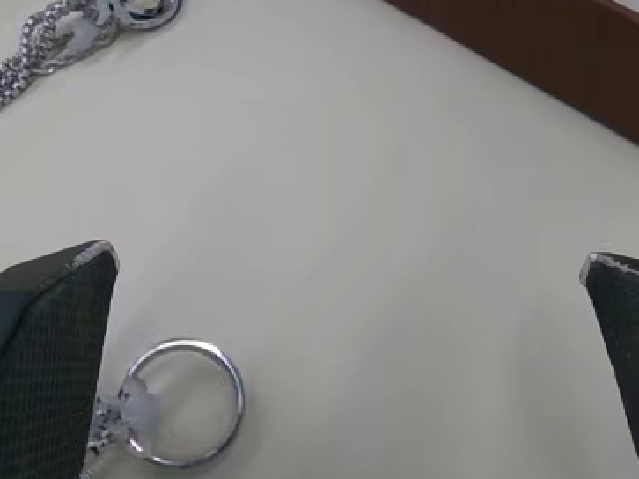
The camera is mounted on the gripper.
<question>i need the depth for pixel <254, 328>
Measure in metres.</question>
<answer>0.129 m</answer>
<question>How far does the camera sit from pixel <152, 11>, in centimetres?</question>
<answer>17.9 cm</answer>
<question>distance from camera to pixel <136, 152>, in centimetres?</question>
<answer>15.7 cm</answer>
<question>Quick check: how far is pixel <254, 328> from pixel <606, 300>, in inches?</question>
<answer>2.4 in</answer>
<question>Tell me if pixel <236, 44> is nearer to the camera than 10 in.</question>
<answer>Yes</answer>
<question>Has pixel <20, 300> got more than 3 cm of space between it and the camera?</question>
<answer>Yes</answer>
